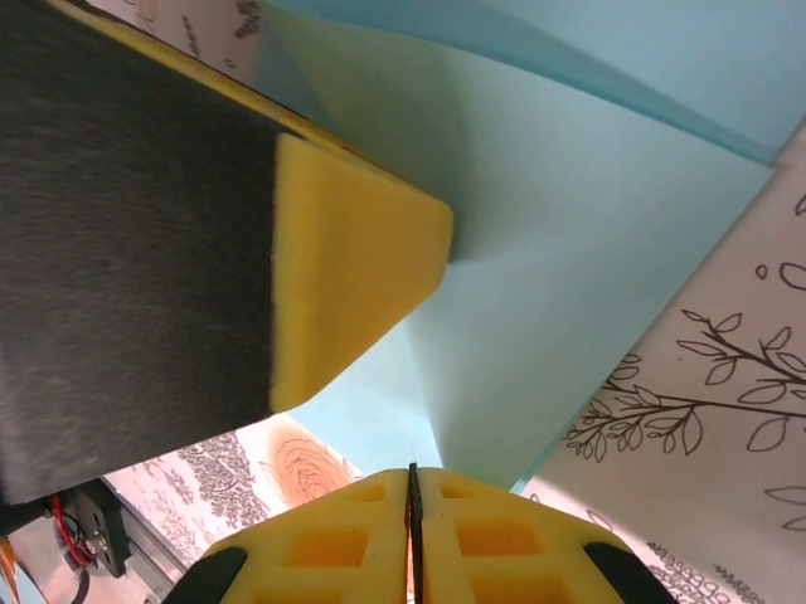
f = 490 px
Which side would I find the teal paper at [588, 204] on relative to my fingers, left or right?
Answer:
Hmm, right.
